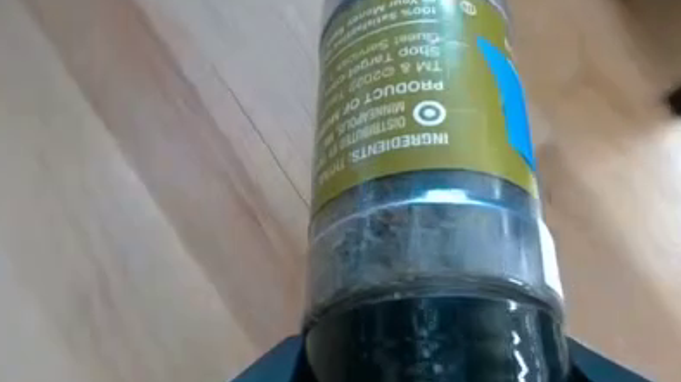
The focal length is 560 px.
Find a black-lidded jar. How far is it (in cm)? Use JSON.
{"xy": [432, 318], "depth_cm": 7.9}
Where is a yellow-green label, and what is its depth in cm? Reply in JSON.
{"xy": [422, 97], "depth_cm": 9.8}
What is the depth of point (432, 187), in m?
0.089
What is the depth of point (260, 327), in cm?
16.8
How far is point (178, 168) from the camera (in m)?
0.172
